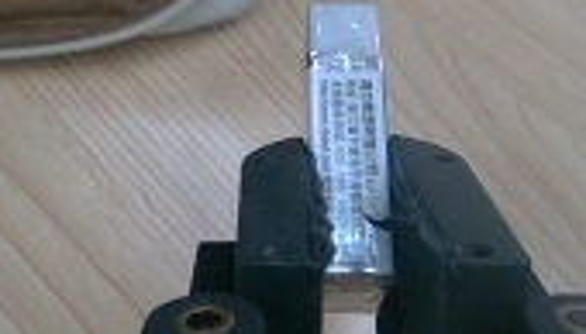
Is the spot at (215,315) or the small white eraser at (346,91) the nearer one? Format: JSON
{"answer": "spot at (215,315)"}

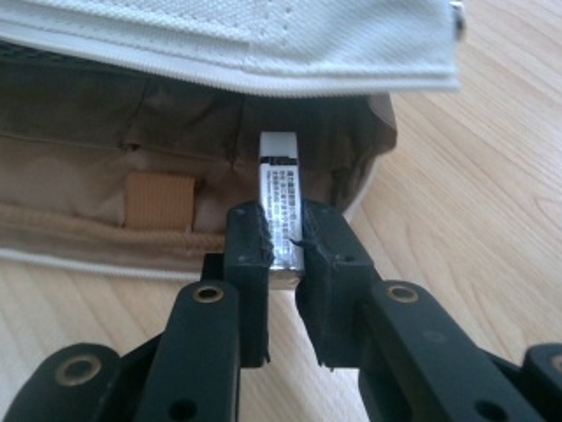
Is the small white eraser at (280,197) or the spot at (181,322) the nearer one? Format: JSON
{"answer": "spot at (181,322)"}

